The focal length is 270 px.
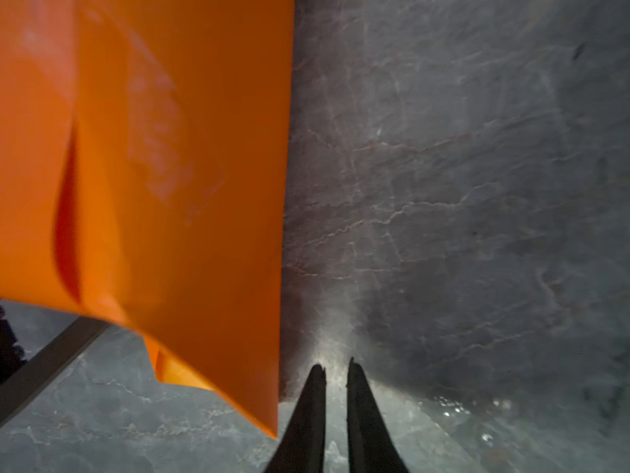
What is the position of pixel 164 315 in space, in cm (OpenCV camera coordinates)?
(-3.4, 1.7, 6.4)

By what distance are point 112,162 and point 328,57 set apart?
9.5 cm

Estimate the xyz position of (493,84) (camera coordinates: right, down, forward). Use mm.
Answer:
(66, -53, 92)

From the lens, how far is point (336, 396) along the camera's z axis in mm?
122

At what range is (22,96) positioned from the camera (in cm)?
5.5

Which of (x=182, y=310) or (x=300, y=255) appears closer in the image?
(x=182, y=310)

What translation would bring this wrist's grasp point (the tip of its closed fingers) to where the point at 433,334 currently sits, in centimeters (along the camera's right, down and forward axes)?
(4.2, -1.0, 1.0)

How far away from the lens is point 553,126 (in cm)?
8.6

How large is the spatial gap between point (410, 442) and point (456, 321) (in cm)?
5.4

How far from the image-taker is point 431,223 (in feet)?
0.337

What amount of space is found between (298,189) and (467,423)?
11.4cm

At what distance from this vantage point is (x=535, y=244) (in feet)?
0.297

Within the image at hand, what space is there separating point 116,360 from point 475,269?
0.203m

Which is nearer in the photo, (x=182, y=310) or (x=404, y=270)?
(x=182, y=310)

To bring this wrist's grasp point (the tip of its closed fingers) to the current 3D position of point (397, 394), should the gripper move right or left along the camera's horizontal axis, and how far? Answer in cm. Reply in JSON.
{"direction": "right", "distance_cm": 2.9}

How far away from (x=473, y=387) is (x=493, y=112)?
0.099 m

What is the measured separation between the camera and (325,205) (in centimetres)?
11.8

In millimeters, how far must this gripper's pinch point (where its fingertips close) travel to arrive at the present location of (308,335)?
31

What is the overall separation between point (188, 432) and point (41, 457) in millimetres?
134

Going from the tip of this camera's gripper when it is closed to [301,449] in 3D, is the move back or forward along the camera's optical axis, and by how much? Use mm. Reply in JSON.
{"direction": "back", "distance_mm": 35}

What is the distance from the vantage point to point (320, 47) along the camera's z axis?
11.4 centimetres

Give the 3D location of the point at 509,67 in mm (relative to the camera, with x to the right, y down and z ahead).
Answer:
(71, -58, 89)

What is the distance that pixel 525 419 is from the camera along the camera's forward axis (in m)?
0.096

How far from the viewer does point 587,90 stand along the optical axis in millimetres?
82
